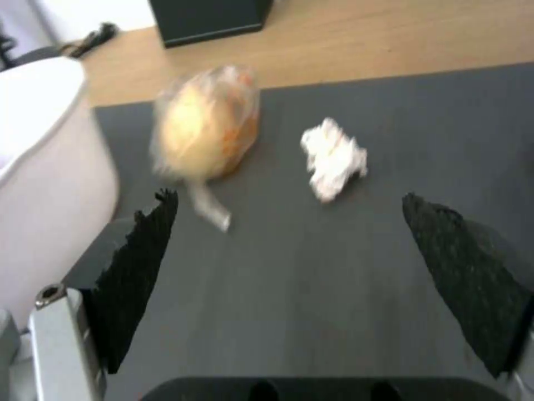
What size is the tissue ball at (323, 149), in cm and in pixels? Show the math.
Real size ≈ 4.9 cm
Opposite edges: (308, 129), (347, 181)
Size in the image = sqrt((347 - 308)^2 + (181 - 129)^2) = 65 px
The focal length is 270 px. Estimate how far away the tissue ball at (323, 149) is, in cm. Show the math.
Depth = focal length * real size / size in the image = 270 * 4.9 / 65 = 20.4 cm
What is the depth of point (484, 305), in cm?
7.9
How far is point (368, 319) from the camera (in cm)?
15.9
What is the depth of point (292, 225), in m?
0.204
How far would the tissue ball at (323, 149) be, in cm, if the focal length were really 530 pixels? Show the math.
Depth = focal length * real size / size in the image = 530 * 4.9 / 65 = 40.0 cm
